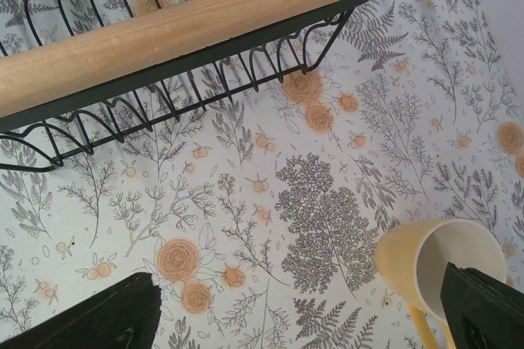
Question: If the robot grabbed at the view's centre and missed the yellow mug, on which side of the yellow mug did that attempt land, left or right? Format: JSON
Answer: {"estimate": "left"}

Question: Which half of the photo would you search to find the yellow mug, left or right? Format: JSON
Answer: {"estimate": "right"}

Question: If a hook dragged the dish rack seen at x=48, y=129 horizontally until it reached the nearer side edge of the picture, would it move left or right? Format: JSON
Answer: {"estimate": "left"}

